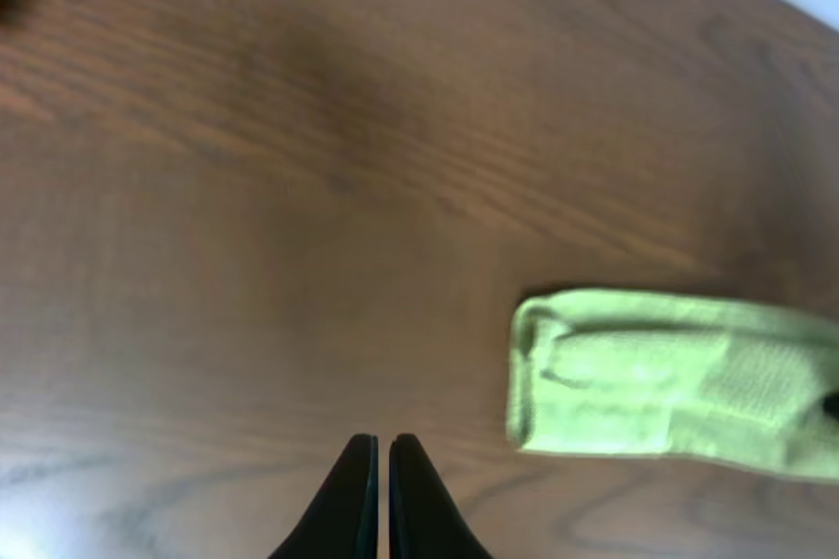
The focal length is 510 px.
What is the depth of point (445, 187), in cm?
37.7
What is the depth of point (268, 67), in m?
0.334
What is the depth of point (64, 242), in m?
0.279
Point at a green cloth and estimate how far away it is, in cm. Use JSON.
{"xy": [659, 374], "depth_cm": 43.2}
